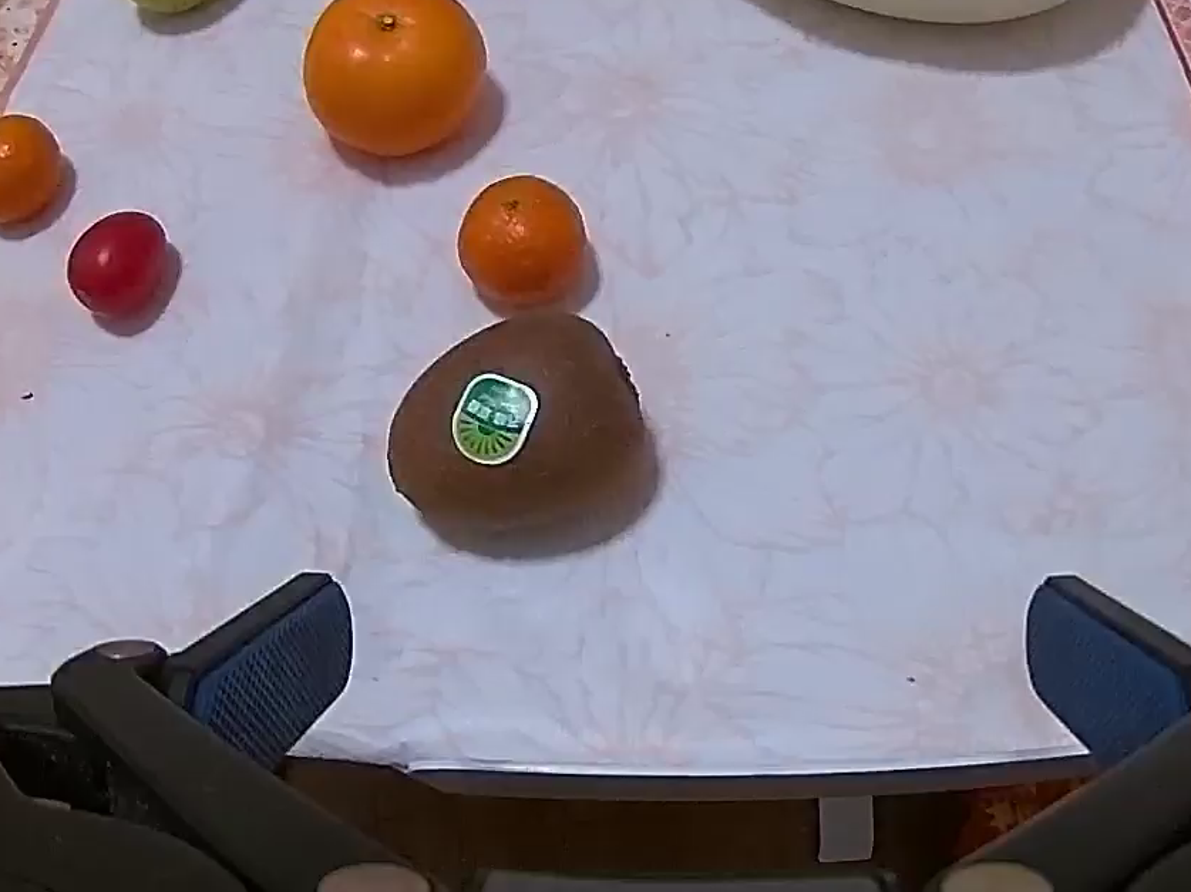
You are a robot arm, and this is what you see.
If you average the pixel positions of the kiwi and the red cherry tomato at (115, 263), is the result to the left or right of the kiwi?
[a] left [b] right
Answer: [a]
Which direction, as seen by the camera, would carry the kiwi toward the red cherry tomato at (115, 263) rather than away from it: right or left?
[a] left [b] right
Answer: [a]
